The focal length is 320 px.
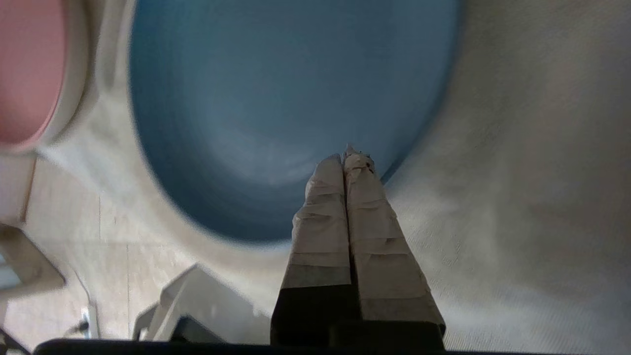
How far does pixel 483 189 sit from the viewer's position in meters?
0.11

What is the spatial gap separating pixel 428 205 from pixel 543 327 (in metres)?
0.06

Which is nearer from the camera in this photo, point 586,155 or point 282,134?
point 586,155

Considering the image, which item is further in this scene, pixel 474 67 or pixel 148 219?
pixel 148 219

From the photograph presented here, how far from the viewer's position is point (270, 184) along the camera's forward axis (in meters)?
0.17

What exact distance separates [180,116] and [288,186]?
0.335ft

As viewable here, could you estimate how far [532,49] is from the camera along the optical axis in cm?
10.4

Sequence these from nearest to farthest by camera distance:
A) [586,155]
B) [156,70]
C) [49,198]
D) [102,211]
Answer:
[586,155] < [156,70] < [102,211] < [49,198]

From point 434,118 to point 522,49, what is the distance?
3.6 cm

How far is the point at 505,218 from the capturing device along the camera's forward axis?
0.360 feet

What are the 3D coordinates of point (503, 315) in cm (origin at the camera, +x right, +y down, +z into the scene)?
(6.6, 4.9, 11.2)

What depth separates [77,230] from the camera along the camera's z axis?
139.9 cm

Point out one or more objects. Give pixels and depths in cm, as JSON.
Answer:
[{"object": "plate", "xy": [276, 109], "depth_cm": 17.5}]

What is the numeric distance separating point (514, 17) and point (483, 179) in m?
0.06

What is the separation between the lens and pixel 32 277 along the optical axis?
1.43 m

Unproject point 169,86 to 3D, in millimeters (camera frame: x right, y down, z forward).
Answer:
(-102, -64, 215)

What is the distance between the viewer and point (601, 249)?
93 millimetres

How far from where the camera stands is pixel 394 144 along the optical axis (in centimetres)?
13.2
